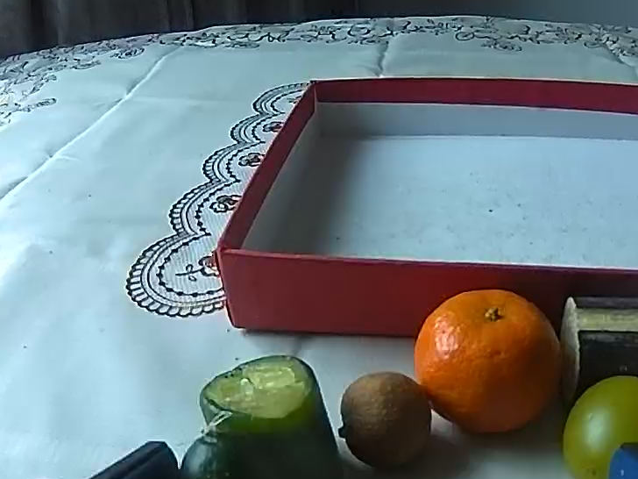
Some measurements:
quick one: does the red tray at (509, 275) move right or left to get to the brown longan?
=> left
Using the brown longan as the anchor, which vertical direction in the image is the red tray at (509, 275)? Answer up or down.
=> up
Is the brown longan less wide than 50 mm? (yes/no)
=> yes
